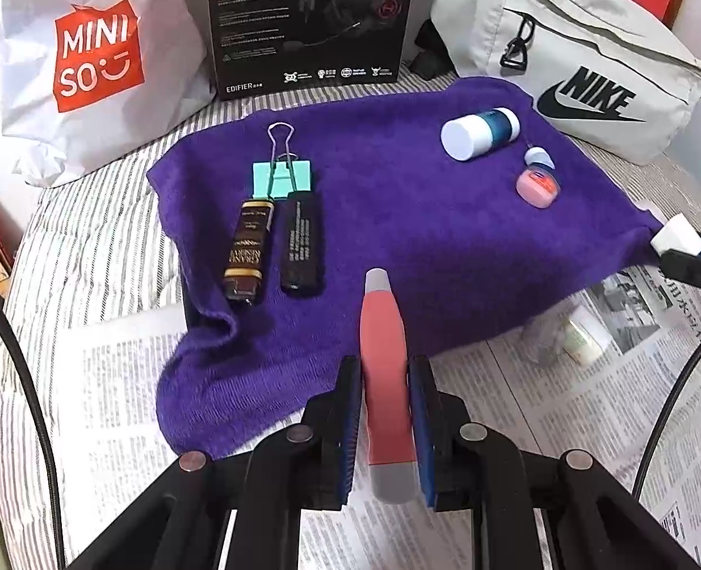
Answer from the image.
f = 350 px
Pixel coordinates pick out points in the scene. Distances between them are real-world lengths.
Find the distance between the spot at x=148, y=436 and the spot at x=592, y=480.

19.5 centimetres

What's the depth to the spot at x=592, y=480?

5.4 centimetres

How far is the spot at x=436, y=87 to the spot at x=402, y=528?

43.9 centimetres

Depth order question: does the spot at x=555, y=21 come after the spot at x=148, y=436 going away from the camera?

yes

